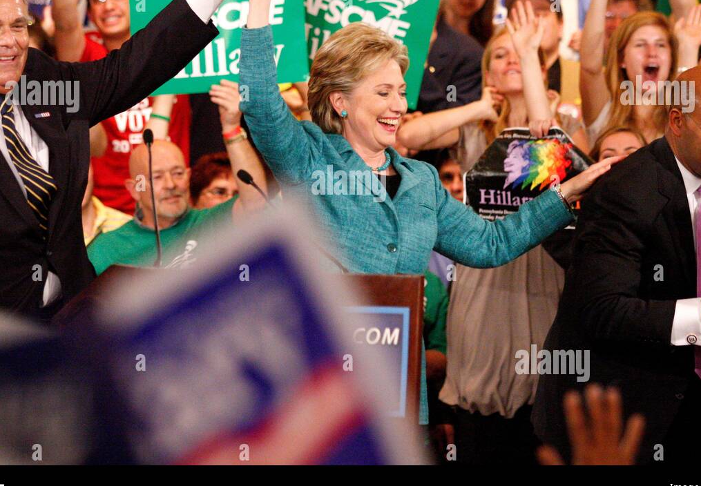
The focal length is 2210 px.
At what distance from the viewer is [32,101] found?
5726mm

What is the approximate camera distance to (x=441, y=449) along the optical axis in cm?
842

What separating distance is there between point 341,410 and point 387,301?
25 centimetres

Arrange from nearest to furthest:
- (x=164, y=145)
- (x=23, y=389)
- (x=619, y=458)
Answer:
(x=23, y=389)
(x=619, y=458)
(x=164, y=145)

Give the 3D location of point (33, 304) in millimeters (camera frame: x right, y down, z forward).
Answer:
(-795, 155, 5549)

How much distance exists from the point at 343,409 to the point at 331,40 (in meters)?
1.47

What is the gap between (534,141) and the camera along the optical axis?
8317 mm

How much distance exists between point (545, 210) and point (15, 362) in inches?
76.8

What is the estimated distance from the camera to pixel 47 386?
4597 millimetres

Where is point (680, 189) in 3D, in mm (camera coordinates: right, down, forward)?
(908, -147, 6085)

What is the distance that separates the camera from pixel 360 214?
5.62 meters

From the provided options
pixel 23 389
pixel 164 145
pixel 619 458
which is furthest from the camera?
pixel 164 145

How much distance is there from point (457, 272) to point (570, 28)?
6.19ft

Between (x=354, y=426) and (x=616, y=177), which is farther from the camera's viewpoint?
(x=616, y=177)

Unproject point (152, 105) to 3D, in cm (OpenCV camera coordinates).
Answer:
(-88, -61, 987)

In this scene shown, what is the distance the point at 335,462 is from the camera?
184 inches

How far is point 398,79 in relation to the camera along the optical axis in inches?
228

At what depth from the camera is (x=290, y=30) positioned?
8615 mm

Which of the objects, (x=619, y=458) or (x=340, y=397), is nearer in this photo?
(x=340, y=397)

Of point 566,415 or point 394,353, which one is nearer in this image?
point 394,353

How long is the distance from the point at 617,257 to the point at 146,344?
5.95 ft

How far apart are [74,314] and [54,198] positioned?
3.69 feet

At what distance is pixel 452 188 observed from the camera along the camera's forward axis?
30.6 feet
